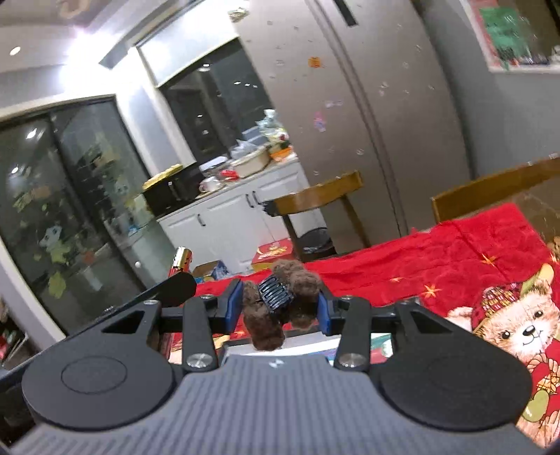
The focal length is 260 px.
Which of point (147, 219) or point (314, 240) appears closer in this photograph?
point (314, 240)

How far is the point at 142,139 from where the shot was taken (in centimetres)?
223.5

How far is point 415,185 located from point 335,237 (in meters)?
0.55

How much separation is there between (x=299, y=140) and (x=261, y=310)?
1255mm

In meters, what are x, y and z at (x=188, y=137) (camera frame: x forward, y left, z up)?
(2.274, 0.827, 0.799)

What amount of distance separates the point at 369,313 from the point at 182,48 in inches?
98.98

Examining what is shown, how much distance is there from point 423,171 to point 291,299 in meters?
1.38

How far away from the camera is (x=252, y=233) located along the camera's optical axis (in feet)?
6.57

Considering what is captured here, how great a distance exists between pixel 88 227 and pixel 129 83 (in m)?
1.47

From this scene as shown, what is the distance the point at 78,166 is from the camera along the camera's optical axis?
1582 mm

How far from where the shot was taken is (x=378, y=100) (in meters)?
1.12

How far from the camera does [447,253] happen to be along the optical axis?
394mm

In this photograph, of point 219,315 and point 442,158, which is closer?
point 219,315

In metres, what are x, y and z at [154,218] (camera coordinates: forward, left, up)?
(2.283, 1.158, 0.030)

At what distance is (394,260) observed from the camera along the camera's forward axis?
17.94 inches

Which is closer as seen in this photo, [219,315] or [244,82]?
[219,315]

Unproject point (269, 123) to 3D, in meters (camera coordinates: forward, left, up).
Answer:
(1.848, 0.053, 0.735)

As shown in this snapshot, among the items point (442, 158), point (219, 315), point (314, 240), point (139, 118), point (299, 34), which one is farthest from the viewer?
point (139, 118)

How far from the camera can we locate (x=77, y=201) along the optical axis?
152.5cm

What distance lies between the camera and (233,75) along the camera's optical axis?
6.383 feet

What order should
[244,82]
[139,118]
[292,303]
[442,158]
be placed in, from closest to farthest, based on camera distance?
[292,303], [442,158], [244,82], [139,118]

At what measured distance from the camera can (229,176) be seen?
6.602ft

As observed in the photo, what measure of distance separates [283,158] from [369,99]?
82.3 centimetres
